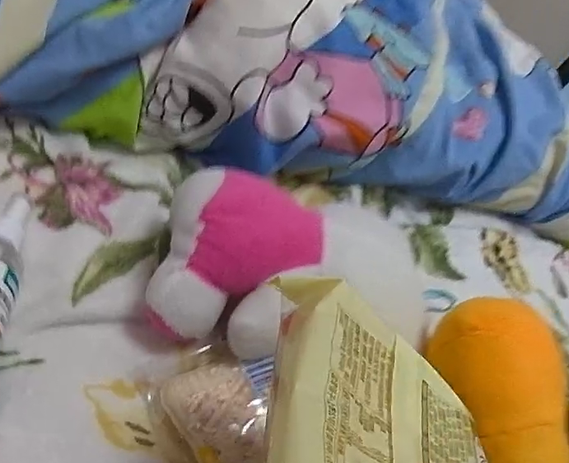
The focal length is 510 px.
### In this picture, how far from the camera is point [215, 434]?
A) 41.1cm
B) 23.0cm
B

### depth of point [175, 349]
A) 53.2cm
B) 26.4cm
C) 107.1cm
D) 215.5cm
B

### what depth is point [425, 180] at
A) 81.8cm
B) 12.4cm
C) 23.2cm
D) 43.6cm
D

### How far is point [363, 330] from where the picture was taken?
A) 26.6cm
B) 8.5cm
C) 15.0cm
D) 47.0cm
C

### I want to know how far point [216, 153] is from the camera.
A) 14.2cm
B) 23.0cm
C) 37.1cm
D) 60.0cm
C

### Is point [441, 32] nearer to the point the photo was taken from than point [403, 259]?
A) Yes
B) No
B

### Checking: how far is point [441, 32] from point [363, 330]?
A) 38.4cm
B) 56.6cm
A

